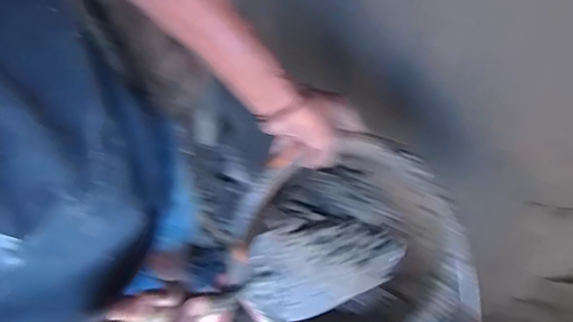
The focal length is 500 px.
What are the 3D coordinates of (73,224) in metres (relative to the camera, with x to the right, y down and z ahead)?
(-0.173, 0.051, 0.406)

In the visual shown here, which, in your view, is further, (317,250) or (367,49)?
(367,49)

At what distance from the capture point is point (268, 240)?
0.506 meters

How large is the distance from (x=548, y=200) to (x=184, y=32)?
444mm

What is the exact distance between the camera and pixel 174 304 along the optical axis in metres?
0.451

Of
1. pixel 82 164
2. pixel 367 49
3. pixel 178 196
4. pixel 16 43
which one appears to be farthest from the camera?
pixel 367 49

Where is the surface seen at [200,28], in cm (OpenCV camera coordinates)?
(-7.8, -12.0, 45.0)

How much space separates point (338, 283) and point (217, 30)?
0.877ft

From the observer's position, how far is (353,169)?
2.227 ft

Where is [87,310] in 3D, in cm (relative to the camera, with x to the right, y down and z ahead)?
(-19.9, 14.8, 50.2)

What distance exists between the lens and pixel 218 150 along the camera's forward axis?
133.0 centimetres

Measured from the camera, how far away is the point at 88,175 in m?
0.378

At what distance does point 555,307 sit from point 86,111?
0.651 metres

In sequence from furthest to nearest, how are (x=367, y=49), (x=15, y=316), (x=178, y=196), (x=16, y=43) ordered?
(x=367, y=49) > (x=178, y=196) > (x=15, y=316) > (x=16, y=43)

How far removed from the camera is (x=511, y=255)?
0.714 m

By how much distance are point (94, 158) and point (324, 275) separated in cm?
24.3

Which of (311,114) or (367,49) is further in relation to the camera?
(367,49)

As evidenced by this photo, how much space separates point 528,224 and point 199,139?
0.899 meters

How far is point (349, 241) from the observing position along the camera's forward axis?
0.483m

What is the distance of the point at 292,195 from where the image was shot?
661 millimetres

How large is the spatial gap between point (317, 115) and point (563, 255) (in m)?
0.368

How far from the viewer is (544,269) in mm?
667

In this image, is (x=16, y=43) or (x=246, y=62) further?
(x=246, y=62)
